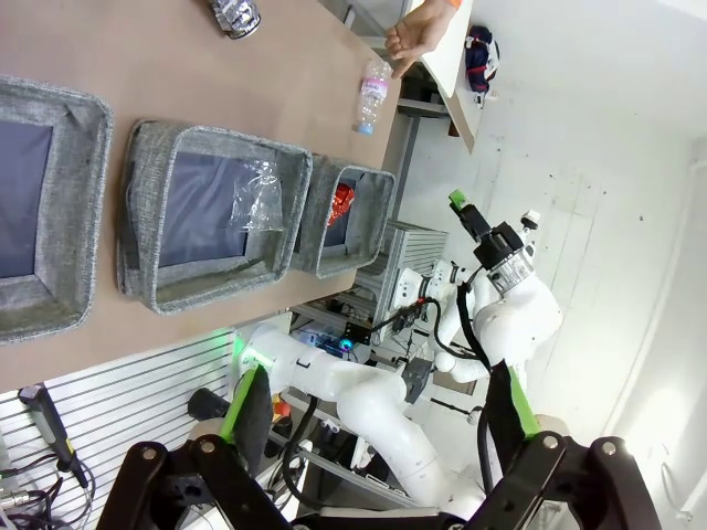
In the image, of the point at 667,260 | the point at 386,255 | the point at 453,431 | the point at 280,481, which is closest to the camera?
the point at 280,481

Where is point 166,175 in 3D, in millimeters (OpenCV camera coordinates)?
(-194, -97, 366)

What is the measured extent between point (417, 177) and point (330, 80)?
118.73 inches

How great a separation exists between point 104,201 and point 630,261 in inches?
142.91

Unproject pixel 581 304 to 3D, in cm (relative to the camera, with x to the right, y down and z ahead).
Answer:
(195.8, 29.1, 313.6)

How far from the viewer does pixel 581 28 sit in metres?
1.71

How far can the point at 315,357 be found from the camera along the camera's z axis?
0.94 metres

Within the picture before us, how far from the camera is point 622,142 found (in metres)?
2.79

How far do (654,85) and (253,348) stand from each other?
9.425 ft

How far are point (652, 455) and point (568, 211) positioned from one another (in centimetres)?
212.9

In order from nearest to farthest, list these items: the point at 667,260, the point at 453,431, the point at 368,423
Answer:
the point at 368,423, the point at 667,260, the point at 453,431

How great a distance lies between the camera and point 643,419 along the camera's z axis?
98.90 inches

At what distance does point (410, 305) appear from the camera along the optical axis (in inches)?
82.61

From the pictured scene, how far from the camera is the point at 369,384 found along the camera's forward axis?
864 mm

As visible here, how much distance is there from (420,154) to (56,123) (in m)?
3.54

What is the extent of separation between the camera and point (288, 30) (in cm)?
56.6

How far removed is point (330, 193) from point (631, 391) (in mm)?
3549

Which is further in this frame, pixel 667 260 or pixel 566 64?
pixel 667 260

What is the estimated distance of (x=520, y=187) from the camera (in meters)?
3.26

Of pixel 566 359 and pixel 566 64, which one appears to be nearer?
pixel 566 64

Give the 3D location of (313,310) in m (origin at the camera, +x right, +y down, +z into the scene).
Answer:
(-0.245, 0.218, 2.181)

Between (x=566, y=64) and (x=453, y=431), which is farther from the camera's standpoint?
(x=453, y=431)

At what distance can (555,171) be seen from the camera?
3.11 metres
